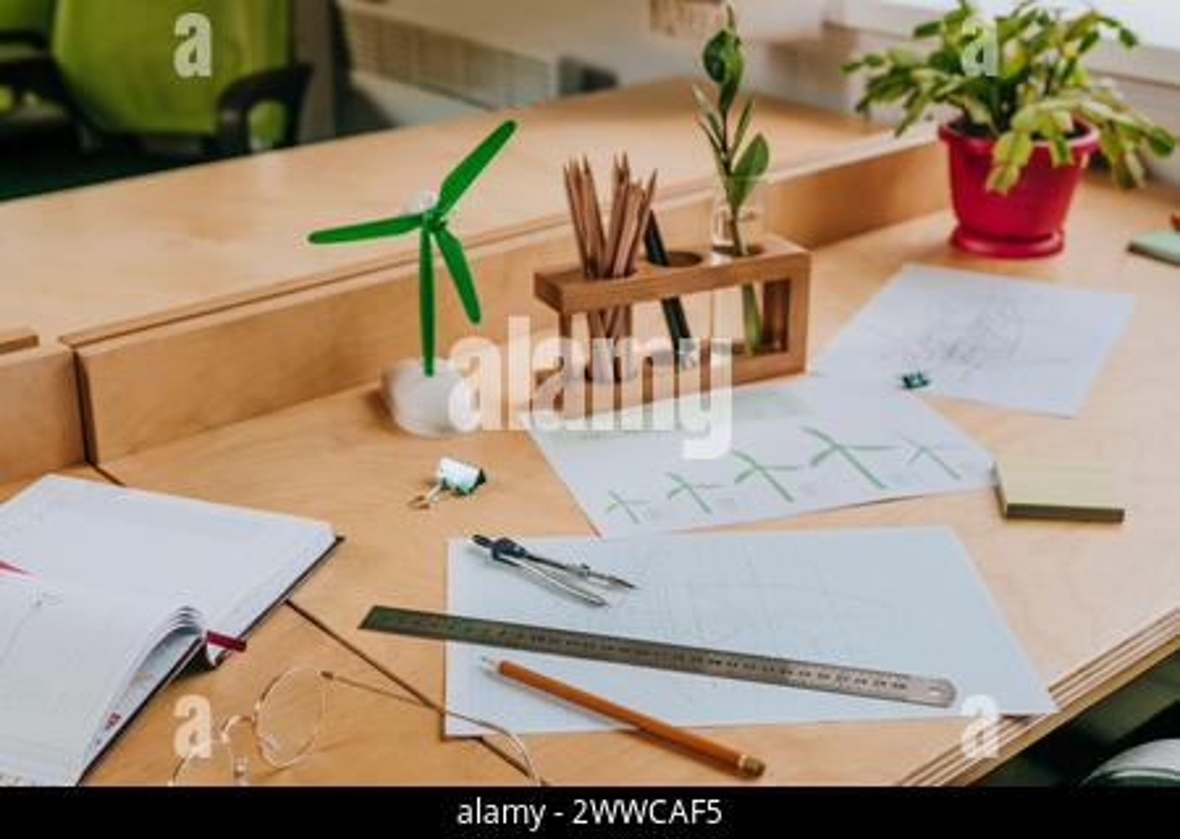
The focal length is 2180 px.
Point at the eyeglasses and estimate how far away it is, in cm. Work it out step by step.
Location: (297, 730)
Edges: (182, 759), (515, 735)
Apparent size = sqrt((515 - 182)^2 + (759 - 735)^2) = 334 px
True size: about 16.4 cm
Distance = focal length * true size / apparent size = 2180 * 16.4 / 334 = 107.0 cm
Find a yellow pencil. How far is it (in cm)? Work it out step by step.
Location: (633, 719)
Edges: (489, 662), (764, 769)
Apparent size = sqrt((764 - 489)^2 + (769 - 662)^2) = 295 px
True size: about 14.1 cm
Distance = focal length * true size / apparent size = 2180 * 14.1 / 295 = 104.2 cm
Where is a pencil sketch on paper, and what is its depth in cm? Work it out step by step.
Location: (769, 462)
Edges: (565, 478), (984, 452)
Apparent size = sqrt((984 - 565)^2 + (478 - 452)^2) = 420 px
True size: about 25.3 cm
Distance = focal length * true size / apparent size = 2180 * 25.3 / 420 = 131.3 cm
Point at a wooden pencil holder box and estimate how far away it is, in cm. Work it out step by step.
Location: (675, 284)
Edges: (538, 373), (808, 294)
Apparent size = sqrt((808 - 538)^2 + (373 - 294)^2) = 281 px
True size: about 17.9 cm
Distance = focal length * true size / apparent size = 2180 * 17.9 / 281 = 138.9 cm
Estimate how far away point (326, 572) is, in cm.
120.0
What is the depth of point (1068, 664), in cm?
111.6
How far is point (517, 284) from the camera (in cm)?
148.9
